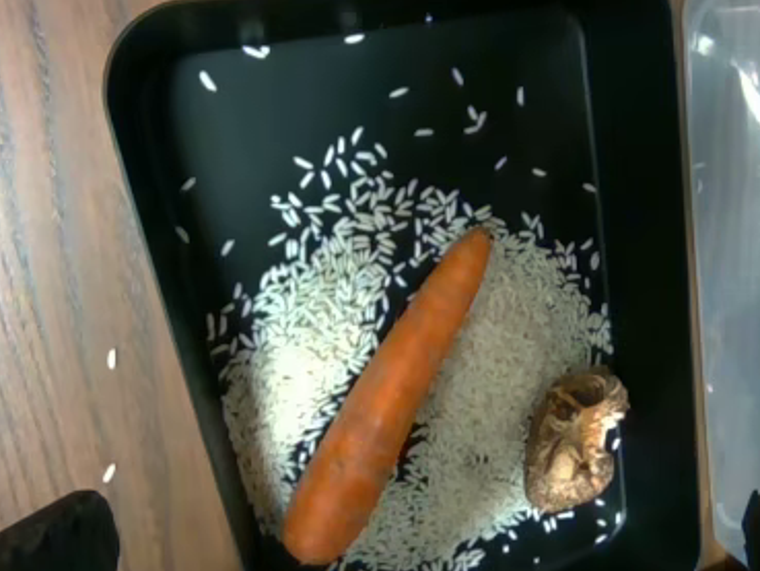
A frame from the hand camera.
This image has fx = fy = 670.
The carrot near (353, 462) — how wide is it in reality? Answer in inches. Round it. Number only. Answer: 1
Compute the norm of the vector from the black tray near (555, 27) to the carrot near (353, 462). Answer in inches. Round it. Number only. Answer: 7
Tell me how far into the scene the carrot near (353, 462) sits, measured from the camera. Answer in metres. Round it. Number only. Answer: 0.23
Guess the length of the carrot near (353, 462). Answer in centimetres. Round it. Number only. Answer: 13
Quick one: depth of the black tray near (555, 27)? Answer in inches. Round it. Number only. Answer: 10
